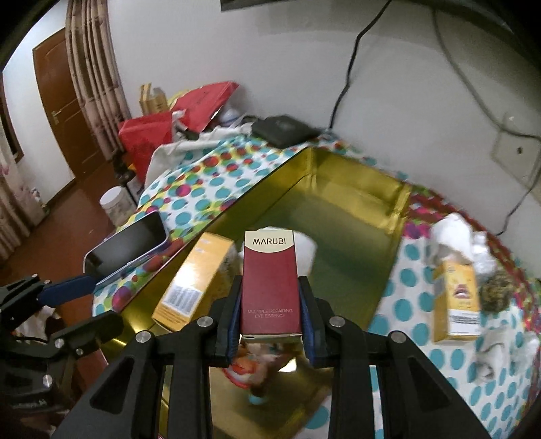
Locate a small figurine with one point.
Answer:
[250, 371]

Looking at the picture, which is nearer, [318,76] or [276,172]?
[276,172]

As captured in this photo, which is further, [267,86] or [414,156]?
[267,86]

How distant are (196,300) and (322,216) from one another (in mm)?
180

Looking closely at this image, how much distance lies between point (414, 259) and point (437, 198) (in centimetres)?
15.5

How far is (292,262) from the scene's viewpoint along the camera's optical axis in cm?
10.9

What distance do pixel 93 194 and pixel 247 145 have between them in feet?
5.37

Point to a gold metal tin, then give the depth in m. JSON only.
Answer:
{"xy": [355, 199], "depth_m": 0.268}

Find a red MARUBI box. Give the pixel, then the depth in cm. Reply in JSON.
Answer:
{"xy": [269, 280], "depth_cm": 10.3}

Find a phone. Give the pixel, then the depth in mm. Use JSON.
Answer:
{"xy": [128, 247], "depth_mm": 233}

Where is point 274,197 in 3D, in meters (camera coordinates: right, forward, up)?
(0.006, 0.276, 0.044)

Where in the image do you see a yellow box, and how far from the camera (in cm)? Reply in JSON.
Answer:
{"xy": [196, 280], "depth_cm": 14.3}

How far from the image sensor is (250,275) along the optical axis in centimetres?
10.5

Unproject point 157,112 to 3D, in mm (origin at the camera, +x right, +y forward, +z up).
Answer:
(-290, 420, 306)

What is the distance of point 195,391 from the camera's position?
1.77 inches

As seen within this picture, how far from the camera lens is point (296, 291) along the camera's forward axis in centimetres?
9.9

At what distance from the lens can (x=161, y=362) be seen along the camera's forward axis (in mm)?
63

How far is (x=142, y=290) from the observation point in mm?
166

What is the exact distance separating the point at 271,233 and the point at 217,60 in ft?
2.14

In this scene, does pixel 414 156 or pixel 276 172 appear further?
pixel 414 156

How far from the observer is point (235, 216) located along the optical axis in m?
0.24

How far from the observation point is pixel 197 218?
269mm
